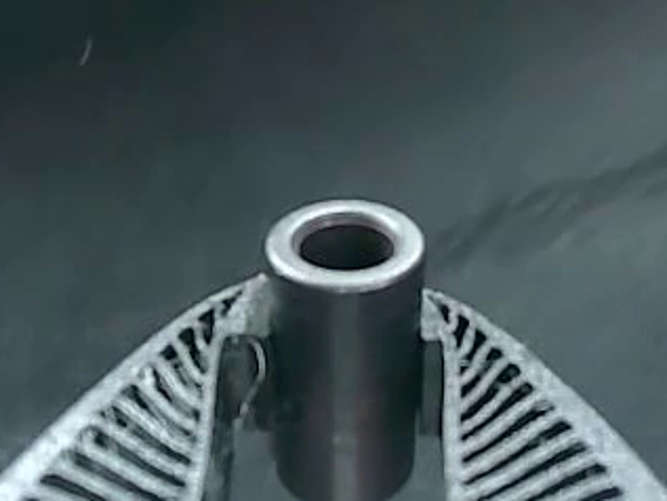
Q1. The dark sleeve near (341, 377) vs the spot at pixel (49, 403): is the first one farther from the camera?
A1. No

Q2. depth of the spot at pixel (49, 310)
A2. 36 cm

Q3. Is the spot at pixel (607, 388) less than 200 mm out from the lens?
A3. No

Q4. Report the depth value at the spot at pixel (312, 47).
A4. 43 cm

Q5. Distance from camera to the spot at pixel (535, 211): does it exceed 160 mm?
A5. Yes

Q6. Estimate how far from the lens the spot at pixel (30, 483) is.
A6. 10 cm

